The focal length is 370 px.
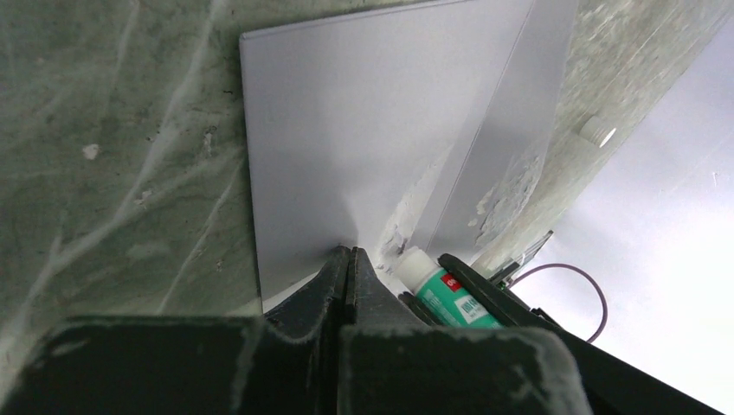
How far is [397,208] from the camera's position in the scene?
0.160 metres

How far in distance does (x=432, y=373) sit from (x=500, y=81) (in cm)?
14.4

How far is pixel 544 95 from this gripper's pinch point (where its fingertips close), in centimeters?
12.9

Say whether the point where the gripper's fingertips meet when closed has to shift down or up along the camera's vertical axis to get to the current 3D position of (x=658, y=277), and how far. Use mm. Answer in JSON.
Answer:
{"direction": "down", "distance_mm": 107}

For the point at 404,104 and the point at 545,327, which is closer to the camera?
the point at 404,104

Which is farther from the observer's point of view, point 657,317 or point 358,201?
point 657,317

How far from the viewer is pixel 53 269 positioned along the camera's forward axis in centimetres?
7.2

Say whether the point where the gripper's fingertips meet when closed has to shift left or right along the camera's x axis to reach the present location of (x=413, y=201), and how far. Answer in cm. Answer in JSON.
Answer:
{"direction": "right", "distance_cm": 2.7}

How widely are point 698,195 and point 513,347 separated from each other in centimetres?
80.9

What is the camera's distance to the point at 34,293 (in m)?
0.072

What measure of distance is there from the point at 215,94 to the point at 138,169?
2.0 cm

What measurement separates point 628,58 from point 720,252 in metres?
0.559

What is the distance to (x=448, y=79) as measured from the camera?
0.124 meters

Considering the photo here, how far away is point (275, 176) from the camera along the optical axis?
97mm

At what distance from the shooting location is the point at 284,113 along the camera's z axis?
0.085 m

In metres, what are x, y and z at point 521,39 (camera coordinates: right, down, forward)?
(0.058, -0.064, 0.139)

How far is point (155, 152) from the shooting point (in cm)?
7.1

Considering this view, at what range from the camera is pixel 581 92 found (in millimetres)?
244

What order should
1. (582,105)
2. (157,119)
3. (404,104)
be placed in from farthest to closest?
(582,105) > (404,104) > (157,119)

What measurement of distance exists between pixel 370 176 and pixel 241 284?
55 millimetres

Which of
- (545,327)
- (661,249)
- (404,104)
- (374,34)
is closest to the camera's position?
(374,34)

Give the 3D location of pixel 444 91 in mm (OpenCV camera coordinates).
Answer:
(27, -40, 127)

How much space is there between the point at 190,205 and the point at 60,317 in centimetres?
3.6

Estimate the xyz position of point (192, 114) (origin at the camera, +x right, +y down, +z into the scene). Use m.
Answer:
(-0.033, -0.018, 0.071)

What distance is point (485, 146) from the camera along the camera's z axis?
183 millimetres

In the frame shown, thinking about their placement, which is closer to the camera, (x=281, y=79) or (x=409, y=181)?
(x=281, y=79)

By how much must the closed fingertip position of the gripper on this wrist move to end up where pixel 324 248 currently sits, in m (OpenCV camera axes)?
(-0.009, -0.003, -0.011)
